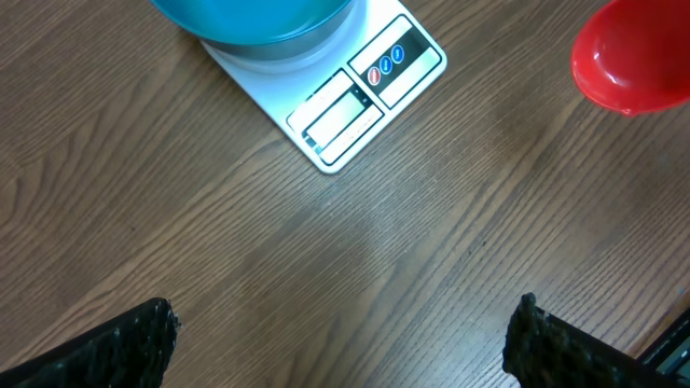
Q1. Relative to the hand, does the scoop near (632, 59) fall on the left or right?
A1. Right.

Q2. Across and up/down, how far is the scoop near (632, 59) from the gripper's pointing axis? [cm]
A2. 16.0 centimeters to the right, 5.5 centimeters up.

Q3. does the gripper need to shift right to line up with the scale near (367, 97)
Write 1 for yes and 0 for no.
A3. 1

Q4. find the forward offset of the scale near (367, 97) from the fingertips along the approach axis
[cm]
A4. 23.9 centimeters.

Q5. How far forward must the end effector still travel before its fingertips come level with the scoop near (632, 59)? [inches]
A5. 5.4 inches.

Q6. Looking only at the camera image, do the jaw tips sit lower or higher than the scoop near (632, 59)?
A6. Lower.

